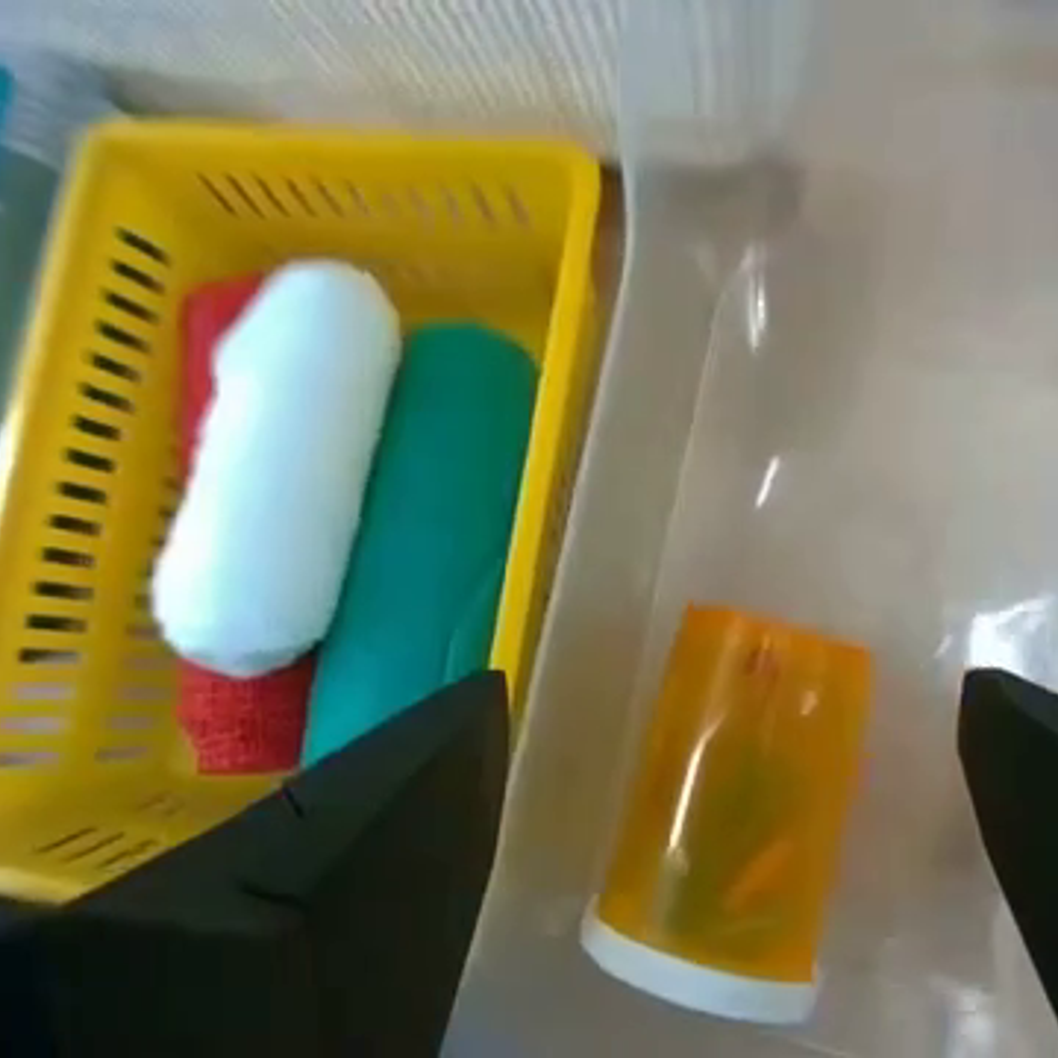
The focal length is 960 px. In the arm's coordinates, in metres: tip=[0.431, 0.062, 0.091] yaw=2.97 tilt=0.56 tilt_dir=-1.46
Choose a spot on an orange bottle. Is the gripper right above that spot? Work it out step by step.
Orange bottle: at (742, 794)
Going straight down, the gripper lands at: (776, 707)
Gap right in the picture ≈ -0.006 m
Gap up in the picture ≈ -0.016 m
Picture right, in the arm's axes = (cos(yaw), sin(yaw)) = (cos(2.97), sin(2.97)) = (-0.985, 0.171)
Picture up, in the arm's axes = (-sin(yaw), cos(yaw)) = (-0.171, -0.985)
Move = gap right * picture right + gap up * picture up = -0.006 * (-0.985, 0.171) + (-0.016) * (-0.171, -0.985) = (0.009, 0.015) m
Goal = tip + move = (0.431, 0.062) + (0.009, 0.015) = (0.440, 0.077) m
Distance to move = sqrt(0.009^2 + 0.015^2) = 0.017 m
Lined up (within 0.02 m)? 0.017 < 0.02, so yes
